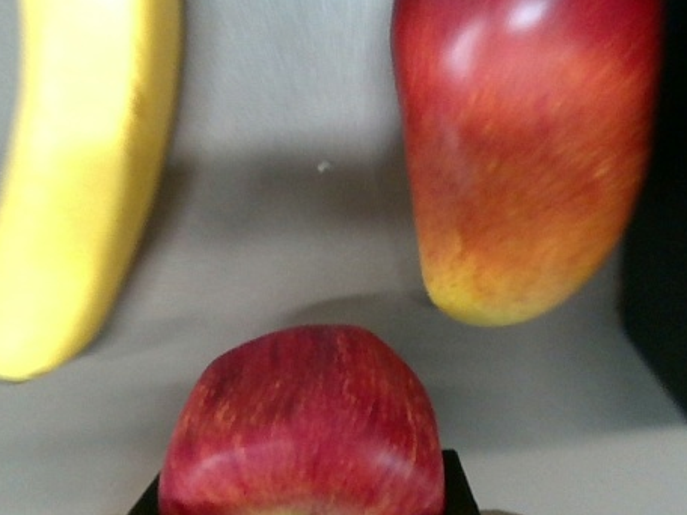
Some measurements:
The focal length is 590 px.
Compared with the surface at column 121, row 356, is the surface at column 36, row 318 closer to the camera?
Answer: yep
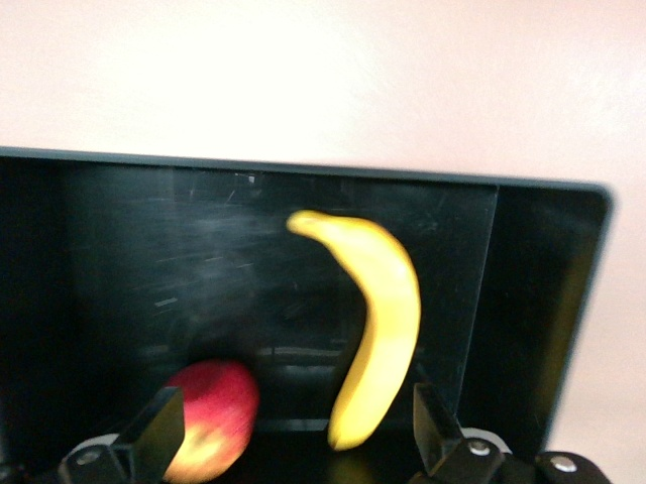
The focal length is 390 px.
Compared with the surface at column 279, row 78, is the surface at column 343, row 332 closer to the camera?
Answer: nope
